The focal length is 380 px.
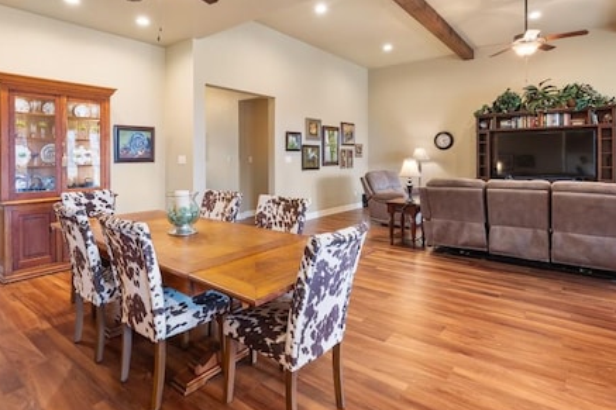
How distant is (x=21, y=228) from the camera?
3.53 metres

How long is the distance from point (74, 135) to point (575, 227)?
211 inches

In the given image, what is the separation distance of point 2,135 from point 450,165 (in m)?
7.90

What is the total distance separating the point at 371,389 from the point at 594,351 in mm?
1526

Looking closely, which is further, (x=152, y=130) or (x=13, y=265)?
(x=152, y=130)

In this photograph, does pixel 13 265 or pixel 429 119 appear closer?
pixel 13 265

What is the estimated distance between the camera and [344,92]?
8201 mm

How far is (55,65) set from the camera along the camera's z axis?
3967 mm

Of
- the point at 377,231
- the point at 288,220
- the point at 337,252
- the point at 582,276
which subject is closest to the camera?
the point at 337,252

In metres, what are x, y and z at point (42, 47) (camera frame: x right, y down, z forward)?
(-3.03, -1.80, 3.84)

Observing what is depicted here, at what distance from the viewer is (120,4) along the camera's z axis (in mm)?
3624

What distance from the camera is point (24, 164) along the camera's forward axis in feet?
11.9

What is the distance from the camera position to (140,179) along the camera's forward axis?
4966 mm

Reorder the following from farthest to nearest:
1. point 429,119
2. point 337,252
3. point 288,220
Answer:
point 429,119 > point 288,220 > point 337,252

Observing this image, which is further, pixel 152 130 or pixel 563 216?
pixel 152 130

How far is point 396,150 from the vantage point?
898 centimetres

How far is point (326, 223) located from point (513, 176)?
3.59 metres

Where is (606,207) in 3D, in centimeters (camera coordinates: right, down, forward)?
(273, 0, 383)

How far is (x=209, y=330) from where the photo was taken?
2630mm

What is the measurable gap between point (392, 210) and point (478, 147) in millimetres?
3283

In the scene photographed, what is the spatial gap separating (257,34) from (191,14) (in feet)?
6.51

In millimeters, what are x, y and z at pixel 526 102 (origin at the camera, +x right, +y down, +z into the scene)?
(3979, -1942, 7314)

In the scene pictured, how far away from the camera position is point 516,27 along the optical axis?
663cm
